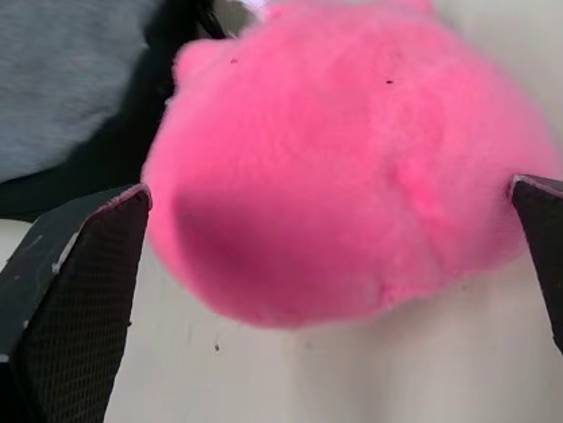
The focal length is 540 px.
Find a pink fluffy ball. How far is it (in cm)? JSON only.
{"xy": [351, 193], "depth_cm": 10.4}
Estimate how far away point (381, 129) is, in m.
0.104
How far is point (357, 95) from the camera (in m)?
0.106
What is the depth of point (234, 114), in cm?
10.6
